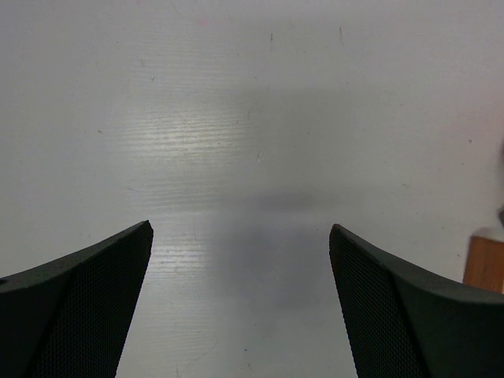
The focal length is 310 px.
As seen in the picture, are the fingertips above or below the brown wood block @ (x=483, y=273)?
Above.
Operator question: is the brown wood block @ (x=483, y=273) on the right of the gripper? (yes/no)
Yes.
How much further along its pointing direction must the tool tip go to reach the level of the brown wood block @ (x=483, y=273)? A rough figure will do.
5 centimeters.
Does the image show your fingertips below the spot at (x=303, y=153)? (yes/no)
Yes.
